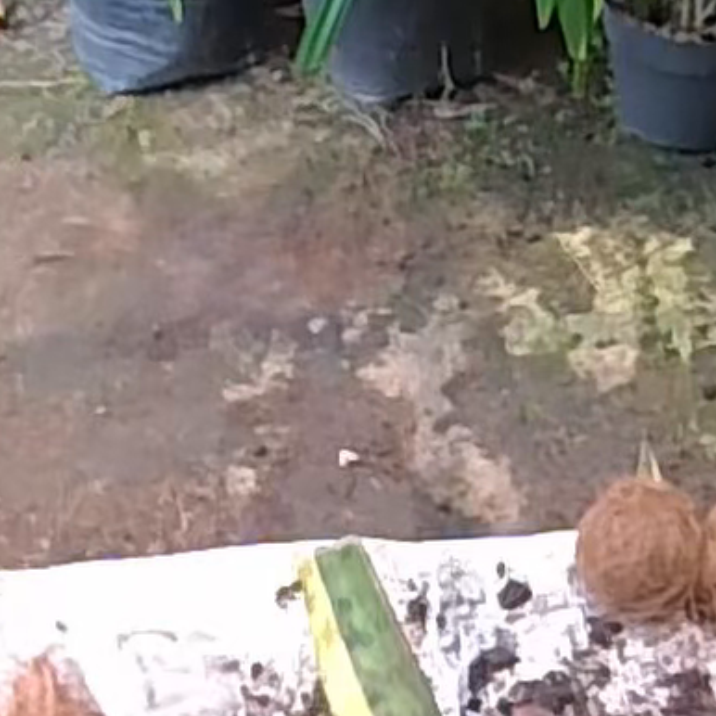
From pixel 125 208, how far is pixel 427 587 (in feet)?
2.029

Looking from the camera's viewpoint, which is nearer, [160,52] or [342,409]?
[342,409]

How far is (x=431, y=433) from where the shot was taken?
1.142 metres

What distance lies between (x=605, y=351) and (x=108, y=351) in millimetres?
488

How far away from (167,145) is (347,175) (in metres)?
0.229

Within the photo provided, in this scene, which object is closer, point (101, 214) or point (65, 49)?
point (101, 214)

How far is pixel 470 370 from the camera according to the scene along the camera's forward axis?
1.200 meters

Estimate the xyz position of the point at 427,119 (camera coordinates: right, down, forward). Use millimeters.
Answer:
(84, -286, 1491)

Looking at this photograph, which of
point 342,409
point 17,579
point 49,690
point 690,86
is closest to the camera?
point 49,690

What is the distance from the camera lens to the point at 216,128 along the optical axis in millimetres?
1507

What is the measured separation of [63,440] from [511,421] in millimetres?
411

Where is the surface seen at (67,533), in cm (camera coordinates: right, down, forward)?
(-24.8, 14.9, 110.4)

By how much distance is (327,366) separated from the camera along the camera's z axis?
1.213m

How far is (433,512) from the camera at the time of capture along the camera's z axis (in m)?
1.079

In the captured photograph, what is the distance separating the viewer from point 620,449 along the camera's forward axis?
110.3cm

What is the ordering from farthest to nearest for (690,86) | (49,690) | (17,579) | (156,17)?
(156,17) > (690,86) > (17,579) > (49,690)

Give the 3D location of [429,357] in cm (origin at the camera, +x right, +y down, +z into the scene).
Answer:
(6.9, -0.1, 121.6)

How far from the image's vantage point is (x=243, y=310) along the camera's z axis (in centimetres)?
127.9

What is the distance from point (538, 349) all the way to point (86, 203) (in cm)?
55.5

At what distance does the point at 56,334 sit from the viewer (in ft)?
4.220

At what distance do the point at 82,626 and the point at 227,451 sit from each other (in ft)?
0.654

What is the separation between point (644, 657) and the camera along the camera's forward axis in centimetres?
95.9

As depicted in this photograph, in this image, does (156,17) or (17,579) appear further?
(156,17)
